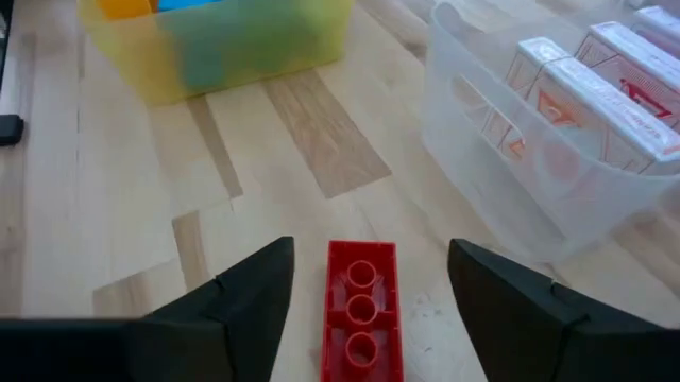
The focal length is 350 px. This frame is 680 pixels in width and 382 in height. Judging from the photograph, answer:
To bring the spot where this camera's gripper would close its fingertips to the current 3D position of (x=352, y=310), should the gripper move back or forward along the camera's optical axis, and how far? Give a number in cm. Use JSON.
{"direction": "forward", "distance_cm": 3.9}

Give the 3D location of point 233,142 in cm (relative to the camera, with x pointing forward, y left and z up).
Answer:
(23.6, 7.3, 3.4)

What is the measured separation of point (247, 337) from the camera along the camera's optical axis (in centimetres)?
6.8

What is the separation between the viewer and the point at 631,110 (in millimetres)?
149

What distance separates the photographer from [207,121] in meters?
0.25

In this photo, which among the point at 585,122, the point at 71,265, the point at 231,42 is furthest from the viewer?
the point at 231,42

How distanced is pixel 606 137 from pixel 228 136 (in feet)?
0.70

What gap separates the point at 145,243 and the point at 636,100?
0.27 m

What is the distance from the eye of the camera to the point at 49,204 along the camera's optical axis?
20.5cm

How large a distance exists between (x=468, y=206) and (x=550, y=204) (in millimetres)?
54

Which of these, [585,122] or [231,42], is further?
[231,42]

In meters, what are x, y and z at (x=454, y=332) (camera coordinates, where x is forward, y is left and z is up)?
(0.161, -0.053, -0.065)

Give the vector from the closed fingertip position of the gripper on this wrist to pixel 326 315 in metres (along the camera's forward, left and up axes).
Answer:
(0.035, 0.016, -0.033)

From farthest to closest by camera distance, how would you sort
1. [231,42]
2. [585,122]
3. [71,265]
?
[231,42] > [71,265] > [585,122]

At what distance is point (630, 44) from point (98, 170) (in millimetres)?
318

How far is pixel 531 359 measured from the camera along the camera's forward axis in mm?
68

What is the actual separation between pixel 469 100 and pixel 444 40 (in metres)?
0.03

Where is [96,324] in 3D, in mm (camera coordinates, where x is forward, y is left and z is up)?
(35, 25, -13)

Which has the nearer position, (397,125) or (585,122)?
(585,122)

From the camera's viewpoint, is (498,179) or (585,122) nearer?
(585,122)

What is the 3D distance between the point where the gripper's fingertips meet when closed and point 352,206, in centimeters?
9.6

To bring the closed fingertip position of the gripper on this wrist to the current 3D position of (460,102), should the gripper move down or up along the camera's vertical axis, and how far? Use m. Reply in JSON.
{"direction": "up", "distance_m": 0.066}

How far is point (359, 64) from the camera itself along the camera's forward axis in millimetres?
293

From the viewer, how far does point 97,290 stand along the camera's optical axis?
6.81 inches

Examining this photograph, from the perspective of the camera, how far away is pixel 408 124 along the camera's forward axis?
0.25 metres

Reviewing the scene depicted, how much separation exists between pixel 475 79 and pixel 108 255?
207mm

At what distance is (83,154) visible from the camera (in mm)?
230
